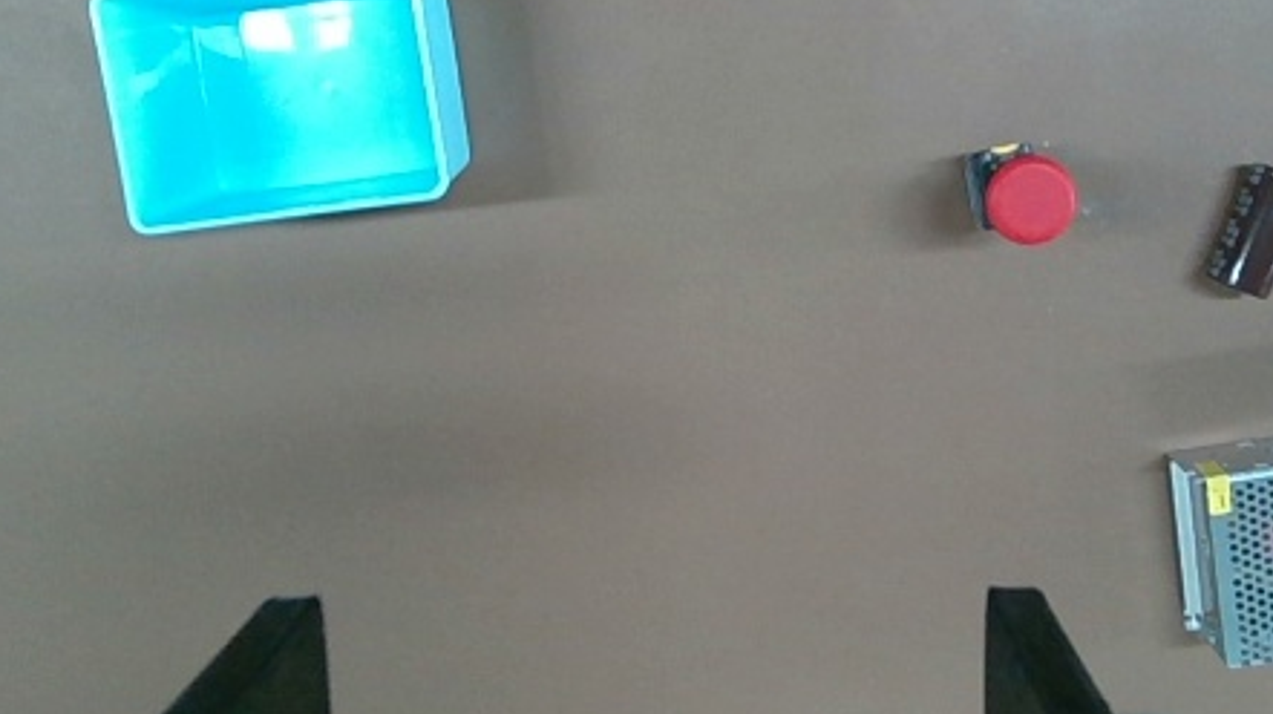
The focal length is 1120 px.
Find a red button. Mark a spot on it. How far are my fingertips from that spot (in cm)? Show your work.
Where the fingertips would meet: pixel (661, 618), depth ~ 16.4 cm
Red button: pixel (1032, 200), depth ~ 47.6 cm
Forward = object depth - fingertip depth = 47.6 - 16.4 = 31.2 cm
Right of the fingertips ~ 13.9 cm
Down from the fingertips ~ -6.1 cm
Straight-line distance = sqrt(forward**2 + right**2 + down**2) = sqrt(31.2**2 + 13.9**2 + (-6.1)**2) = 34.7 cm
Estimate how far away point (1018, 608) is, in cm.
14.1
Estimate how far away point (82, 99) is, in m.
0.555
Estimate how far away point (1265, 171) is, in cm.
53.5
